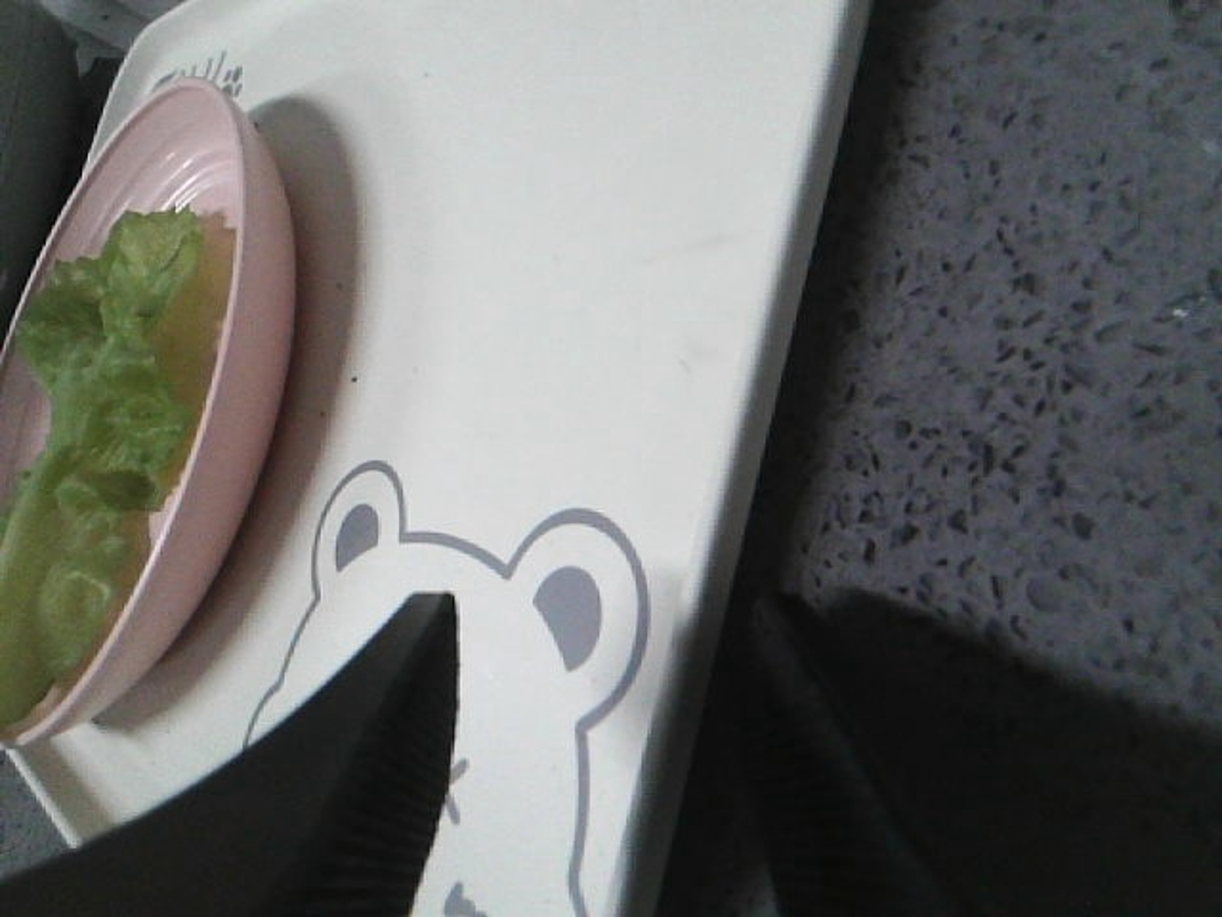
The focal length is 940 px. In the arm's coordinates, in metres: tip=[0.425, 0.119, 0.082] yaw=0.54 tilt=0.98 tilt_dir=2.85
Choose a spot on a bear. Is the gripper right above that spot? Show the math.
Bear: pixel (556, 595)
Spot straight below the gripper: (691, 664)
Gap right in the image ≈ -0.031 m
Gap up in the image ≈ 0.012 m
Image right, in the arm's axes = (cos(yaw), sin(yaw)) = (cos(0.54), sin(0.54)) = (0.858, 0.514)
Image up, in the arm's axes = (-sin(yaw), cos(yaw)) = (-0.514, 0.858)
Move = gap right · image right + gap up · image up = -0.031 · (0.858, 0.514) + 0.012 · (-0.514, 0.858) = (-0.033, -0.006) m
New position = tip + move = (0.425, 0.119) + (-0.033, -0.006) = (0.392, 0.113) m
Distance to move = √((-0.033)² + (-0.006)²) = 0.034 m
Lined up (within 0.02 m)? 0.034 ≥ 0.02, so no
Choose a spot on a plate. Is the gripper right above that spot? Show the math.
Plate: pixel (239, 344)
Spot straight below the gripper: (691, 664)
Gap right in the image ≈ -0.116 m
Gap up in the image ≈ 0.073 m
Image right, in the arm's axes = (cos(yaw), sin(yaw)) = (cos(0.54), sin(0.54)) = (0.858, 0.514)
Image up, in the arm's axes = (-sin(yaw), cos(yaw)) = (-0.514, 0.858)
Move = gap right · image right + gap up · image up = -0.116 · (0.858, 0.514) + 0.073 · (-0.514, 0.858) = (-0.137, 0.003) m
New position = tip + move = (0.425, 0.119) + (-0.137, 0.003) = (0.288, 0.122) m
Distance to move = √((-0.137)² + 0.003²) = 0.137 m
Lined up (within 0.02 m)? 0.137 ≥ 0.02, so no
